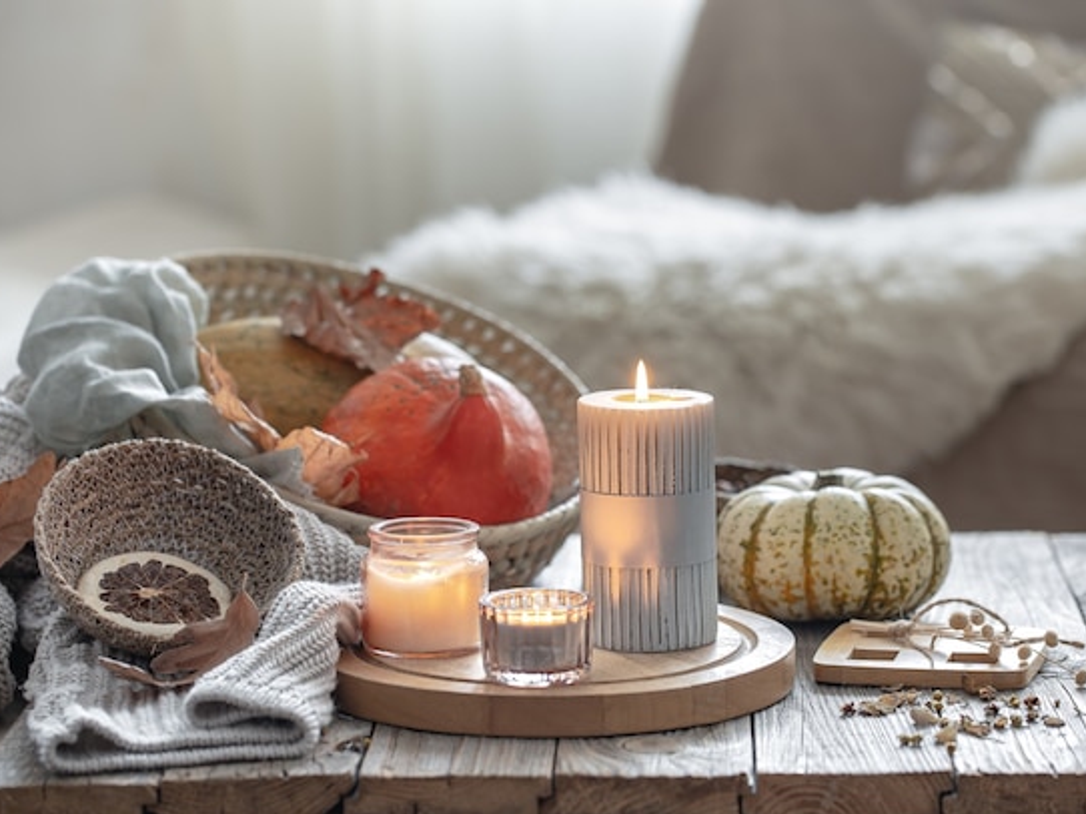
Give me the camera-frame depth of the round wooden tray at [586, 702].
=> 1424 millimetres
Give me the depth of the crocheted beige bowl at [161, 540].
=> 1565 millimetres
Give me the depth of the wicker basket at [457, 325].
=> 1936 millimetres
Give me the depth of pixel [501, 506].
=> 1681 millimetres
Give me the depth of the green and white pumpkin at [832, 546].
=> 1627 millimetres
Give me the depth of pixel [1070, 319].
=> 2459 millimetres
